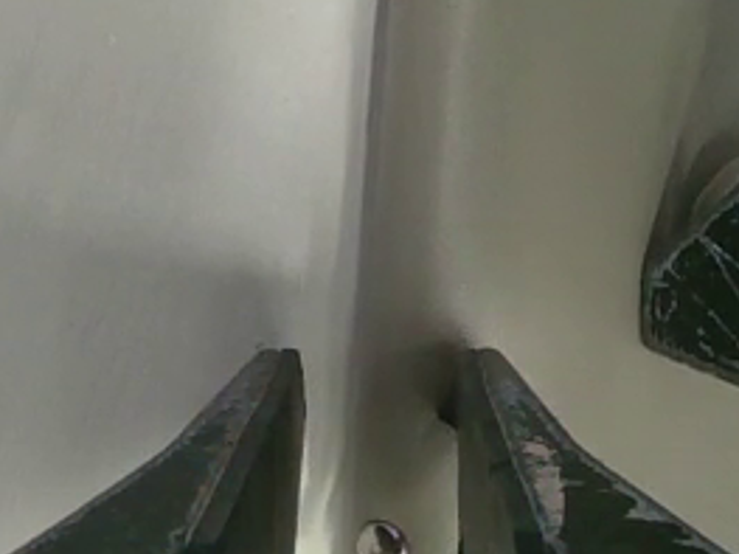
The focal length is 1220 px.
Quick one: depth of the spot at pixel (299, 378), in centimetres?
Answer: Around 14.6 centimetres
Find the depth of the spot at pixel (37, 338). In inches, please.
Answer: Around 5.3 inches
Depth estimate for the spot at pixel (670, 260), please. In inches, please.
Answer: Around 6.4 inches
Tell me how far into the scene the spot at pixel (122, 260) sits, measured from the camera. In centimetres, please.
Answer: Around 14.0 centimetres
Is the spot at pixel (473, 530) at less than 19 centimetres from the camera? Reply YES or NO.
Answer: YES
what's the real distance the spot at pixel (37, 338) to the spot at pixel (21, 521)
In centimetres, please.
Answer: Around 2.1 centimetres
